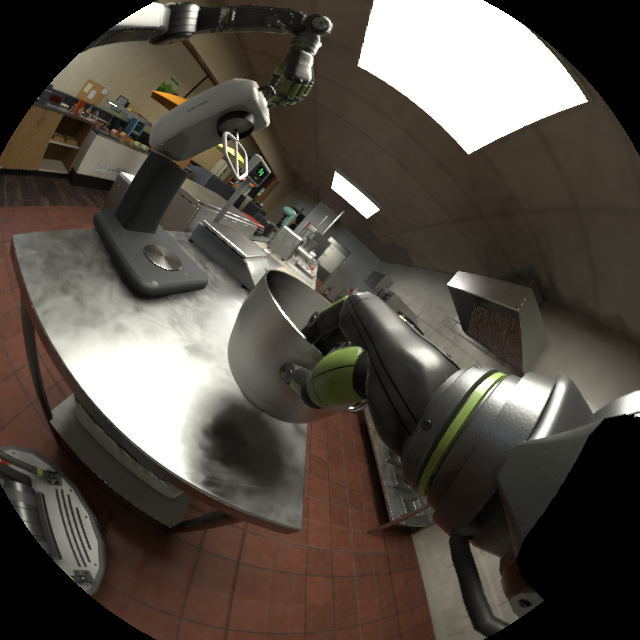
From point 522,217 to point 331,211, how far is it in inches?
274.56

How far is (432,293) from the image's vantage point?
399.9cm

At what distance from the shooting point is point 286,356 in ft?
0.612

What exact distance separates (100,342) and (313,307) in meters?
0.349

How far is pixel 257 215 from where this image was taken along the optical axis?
87.03 inches

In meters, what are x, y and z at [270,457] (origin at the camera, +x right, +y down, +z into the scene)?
(-0.076, 0.212, 0.281)

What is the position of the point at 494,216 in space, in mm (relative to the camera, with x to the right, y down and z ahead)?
(1770, -1050, 1512)

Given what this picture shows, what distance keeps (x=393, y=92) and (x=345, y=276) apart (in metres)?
8.076

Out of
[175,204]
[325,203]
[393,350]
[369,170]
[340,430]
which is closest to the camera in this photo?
[393,350]

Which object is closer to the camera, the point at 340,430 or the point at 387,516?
the point at 387,516

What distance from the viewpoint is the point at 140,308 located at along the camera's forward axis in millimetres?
296

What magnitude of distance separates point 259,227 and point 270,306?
195.3 cm

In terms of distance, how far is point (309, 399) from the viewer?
0.125m

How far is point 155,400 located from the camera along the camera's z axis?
212mm

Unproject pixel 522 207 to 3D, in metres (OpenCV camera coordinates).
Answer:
(1.724, -0.958, 1.080)

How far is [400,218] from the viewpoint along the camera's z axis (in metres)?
3.601

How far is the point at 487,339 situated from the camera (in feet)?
6.773

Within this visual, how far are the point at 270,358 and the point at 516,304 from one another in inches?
78.08

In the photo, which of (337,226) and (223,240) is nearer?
(223,240)

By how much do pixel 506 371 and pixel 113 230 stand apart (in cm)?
292.4

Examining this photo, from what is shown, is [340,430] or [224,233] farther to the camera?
[340,430]

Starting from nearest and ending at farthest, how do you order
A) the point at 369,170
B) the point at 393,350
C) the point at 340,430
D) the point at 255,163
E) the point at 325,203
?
the point at 393,350 < the point at 255,163 < the point at 340,430 < the point at 369,170 < the point at 325,203

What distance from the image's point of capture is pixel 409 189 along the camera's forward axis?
8.095 ft
